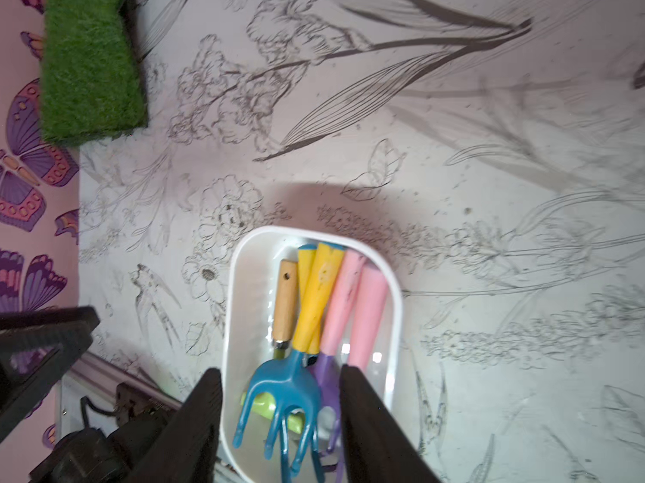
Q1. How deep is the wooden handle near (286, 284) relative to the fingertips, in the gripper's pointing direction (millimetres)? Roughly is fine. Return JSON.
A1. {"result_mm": 187}

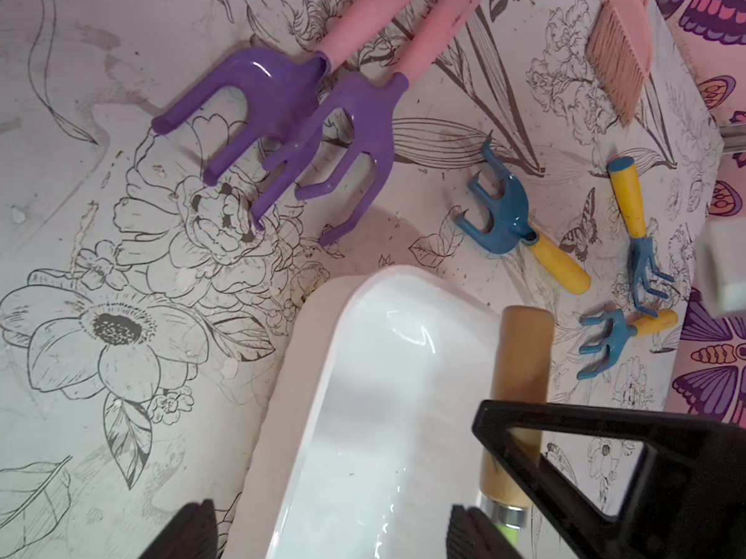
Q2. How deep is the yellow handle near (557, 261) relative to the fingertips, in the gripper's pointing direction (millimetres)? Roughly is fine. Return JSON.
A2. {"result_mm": 315}

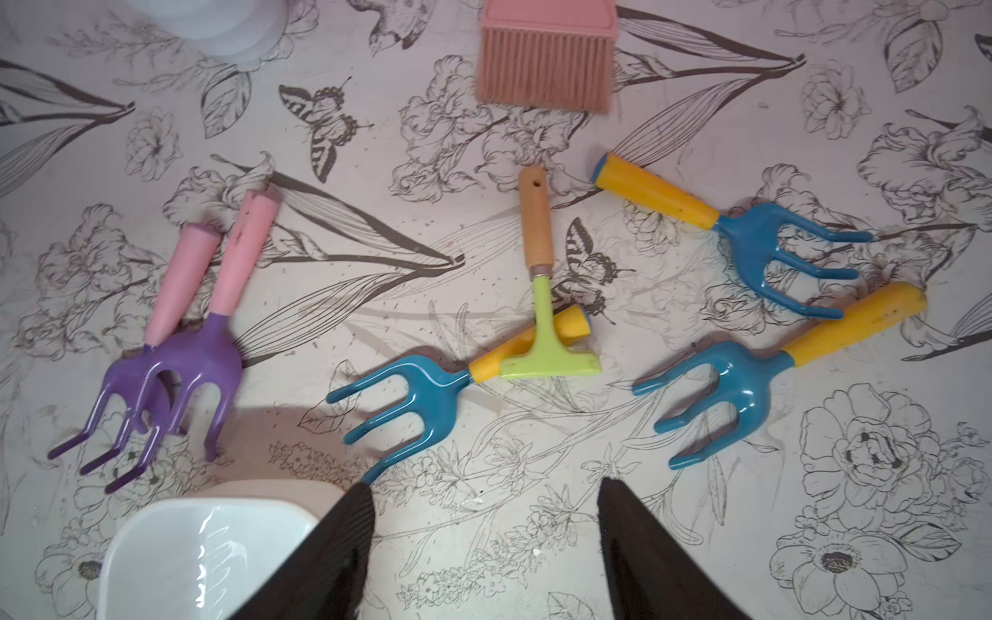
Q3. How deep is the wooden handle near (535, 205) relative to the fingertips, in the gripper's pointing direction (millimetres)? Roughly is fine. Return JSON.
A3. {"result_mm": 220}

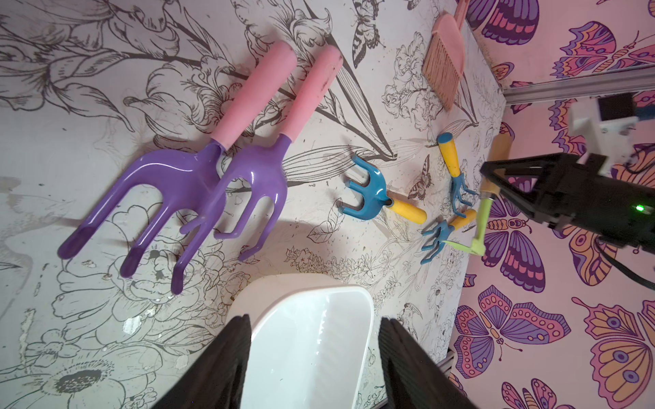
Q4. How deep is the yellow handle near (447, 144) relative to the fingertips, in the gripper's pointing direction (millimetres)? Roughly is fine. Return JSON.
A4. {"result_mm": 343}

